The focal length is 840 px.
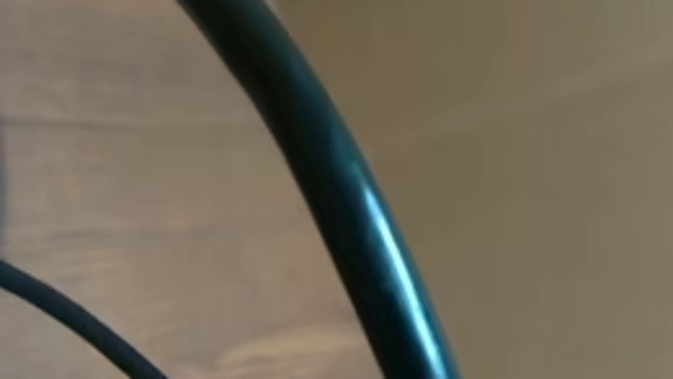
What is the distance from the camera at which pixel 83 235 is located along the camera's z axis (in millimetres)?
661

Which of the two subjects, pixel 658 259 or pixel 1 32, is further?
pixel 658 259

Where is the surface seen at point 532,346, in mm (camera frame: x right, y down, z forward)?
(201, 161, 838)

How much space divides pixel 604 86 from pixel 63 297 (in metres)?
0.50

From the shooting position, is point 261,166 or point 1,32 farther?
point 261,166

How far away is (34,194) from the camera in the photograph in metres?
0.64

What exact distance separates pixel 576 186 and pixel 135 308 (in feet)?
1.37

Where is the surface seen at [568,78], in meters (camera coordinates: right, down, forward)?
(0.225, -0.108, 0.805)

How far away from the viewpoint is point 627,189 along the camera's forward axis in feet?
2.55

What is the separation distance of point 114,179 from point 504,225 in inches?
14.63

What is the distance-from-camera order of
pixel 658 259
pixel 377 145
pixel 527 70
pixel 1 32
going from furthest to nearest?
pixel 377 145 > pixel 527 70 > pixel 658 259 > pixel 1 32

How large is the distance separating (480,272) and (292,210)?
0.20m

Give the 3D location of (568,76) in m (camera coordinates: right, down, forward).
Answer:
(0.225, -0.111, 0.805)

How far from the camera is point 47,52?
0.69 m

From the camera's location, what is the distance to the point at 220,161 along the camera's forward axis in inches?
32.24

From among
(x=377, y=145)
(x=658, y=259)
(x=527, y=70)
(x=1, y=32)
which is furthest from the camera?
(x=377, y=145)

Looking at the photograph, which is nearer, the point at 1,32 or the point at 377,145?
the point at 1,32

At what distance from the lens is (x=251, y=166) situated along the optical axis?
0.85 meters

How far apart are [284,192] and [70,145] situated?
0.25m

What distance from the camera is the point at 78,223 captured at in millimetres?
663

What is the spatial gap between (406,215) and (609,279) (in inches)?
9.17

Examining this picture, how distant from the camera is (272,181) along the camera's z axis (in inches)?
34.36

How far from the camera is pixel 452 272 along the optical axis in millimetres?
884
